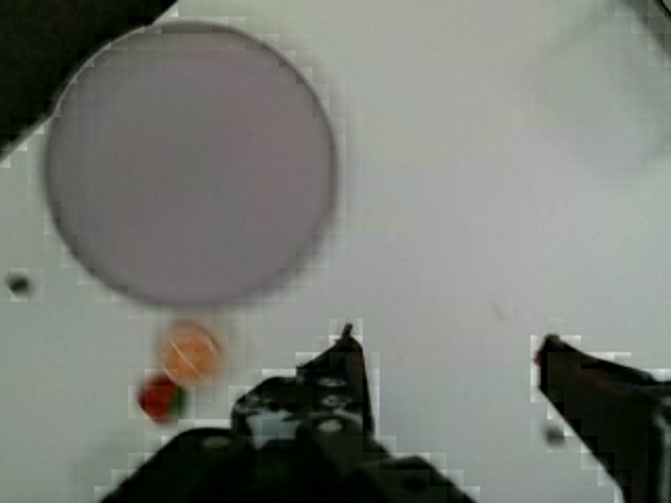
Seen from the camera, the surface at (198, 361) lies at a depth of 0.552 m.
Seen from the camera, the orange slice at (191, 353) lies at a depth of 0.552 m.
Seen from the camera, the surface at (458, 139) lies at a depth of 0.567 m.
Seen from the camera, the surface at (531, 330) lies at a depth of 0.570 m.
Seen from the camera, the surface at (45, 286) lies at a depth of 0.546 m.
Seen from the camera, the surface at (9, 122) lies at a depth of 1.308 m.
